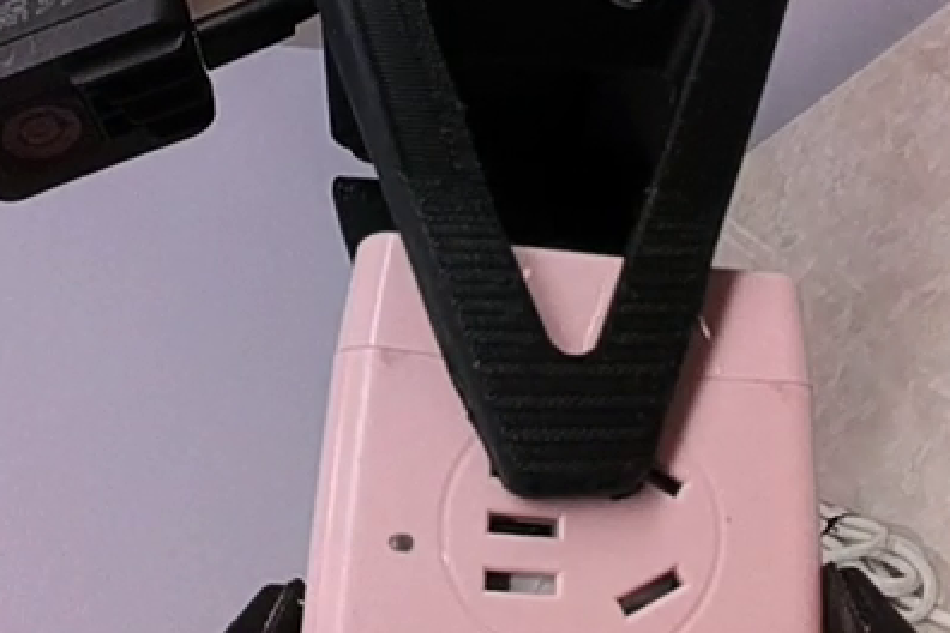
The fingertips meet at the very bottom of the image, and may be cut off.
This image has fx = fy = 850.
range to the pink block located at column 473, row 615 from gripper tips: 2 centimetres.
